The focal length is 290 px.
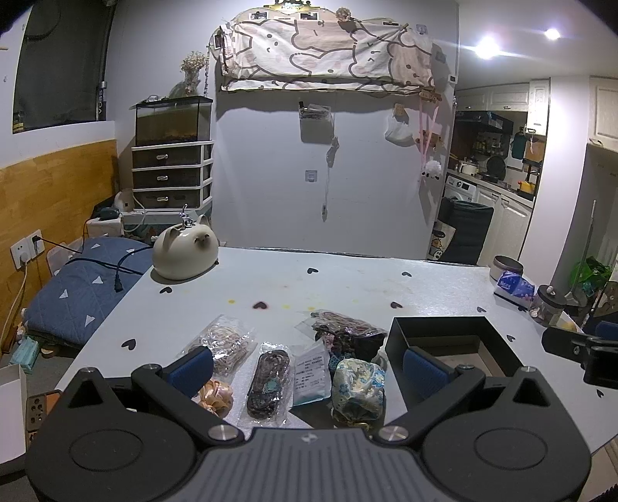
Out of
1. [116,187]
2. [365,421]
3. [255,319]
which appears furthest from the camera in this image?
[116,187]

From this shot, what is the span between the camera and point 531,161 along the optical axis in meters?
1.736

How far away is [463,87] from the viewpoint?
239.1cm

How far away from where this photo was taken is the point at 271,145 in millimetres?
1213

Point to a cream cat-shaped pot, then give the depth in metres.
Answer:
[185,253], 0.606 metres

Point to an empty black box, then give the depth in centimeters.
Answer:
(444, 328), 47.4 centimeters

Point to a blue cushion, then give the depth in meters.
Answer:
(81,286), 0.709 meters

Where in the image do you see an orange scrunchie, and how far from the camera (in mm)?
(214, 392), 340 mm

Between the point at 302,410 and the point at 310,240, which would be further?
the point at 310,240

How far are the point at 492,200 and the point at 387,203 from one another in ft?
5.365

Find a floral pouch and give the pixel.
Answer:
[357, 386]

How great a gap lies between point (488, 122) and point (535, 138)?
0.827 meters

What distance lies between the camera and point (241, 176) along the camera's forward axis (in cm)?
128.0

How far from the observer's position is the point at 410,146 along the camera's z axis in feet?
3.945

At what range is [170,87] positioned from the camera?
1.016 metres

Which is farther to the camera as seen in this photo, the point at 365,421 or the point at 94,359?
the point at 94,359

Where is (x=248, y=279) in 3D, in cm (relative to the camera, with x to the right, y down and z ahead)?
(-13.9, -0.5, 65.9)

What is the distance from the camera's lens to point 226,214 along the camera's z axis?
1366 mm

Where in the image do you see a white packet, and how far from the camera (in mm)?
(312, 369), 379 mm

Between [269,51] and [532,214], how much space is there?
6.903ft

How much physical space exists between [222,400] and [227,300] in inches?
10.67

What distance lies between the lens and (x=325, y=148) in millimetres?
1225

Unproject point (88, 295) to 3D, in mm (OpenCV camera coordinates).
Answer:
(-671, 43, 692)
